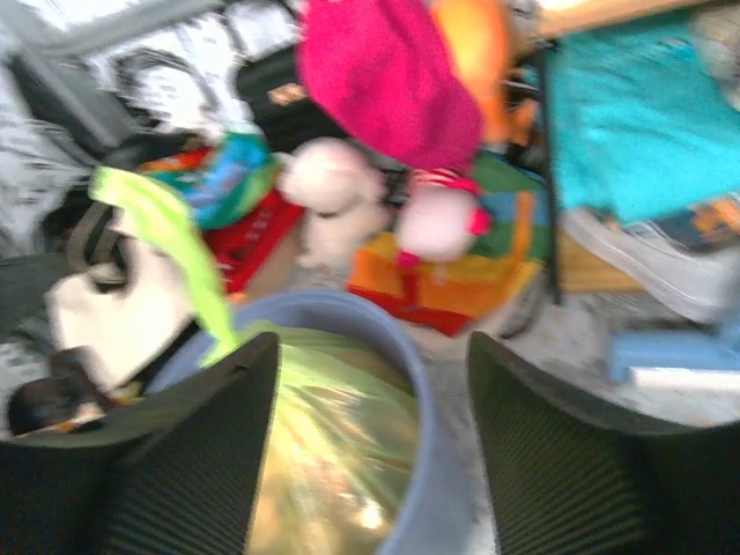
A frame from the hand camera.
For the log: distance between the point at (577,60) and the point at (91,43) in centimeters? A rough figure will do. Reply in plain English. approx 71 cm
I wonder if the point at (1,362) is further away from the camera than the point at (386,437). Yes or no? Yes.
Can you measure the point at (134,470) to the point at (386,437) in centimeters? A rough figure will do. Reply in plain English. About 28 cm apart.
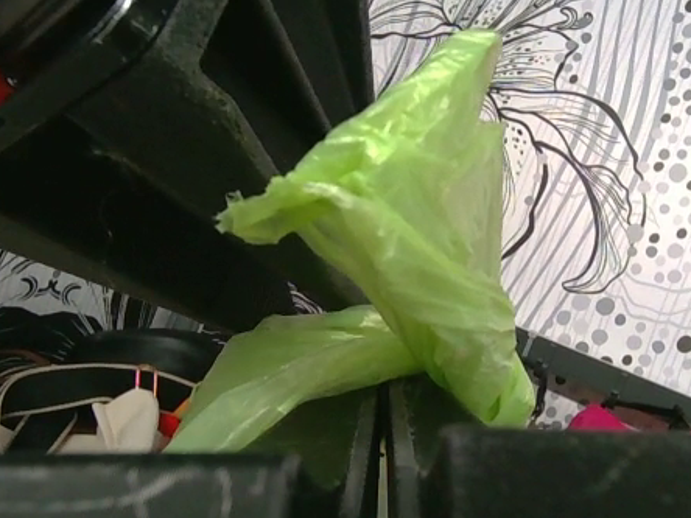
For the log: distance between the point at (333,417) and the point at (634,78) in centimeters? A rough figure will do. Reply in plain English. approx 63 cm
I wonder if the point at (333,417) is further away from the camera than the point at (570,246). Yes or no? No.
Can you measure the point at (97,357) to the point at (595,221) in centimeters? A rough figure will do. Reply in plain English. About 53 cm apart.
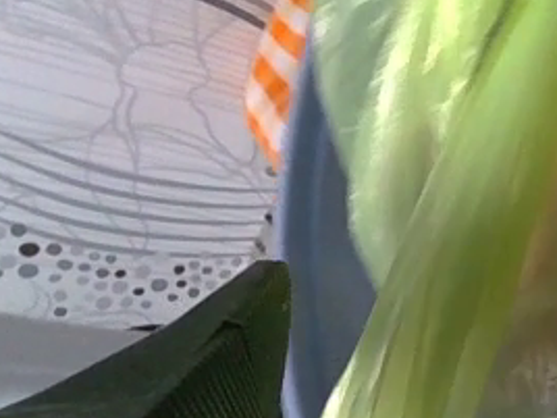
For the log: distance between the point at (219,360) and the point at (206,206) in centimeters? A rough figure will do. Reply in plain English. approx 72 cm
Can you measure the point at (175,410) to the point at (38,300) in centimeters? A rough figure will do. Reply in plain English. About 75 cm apart.
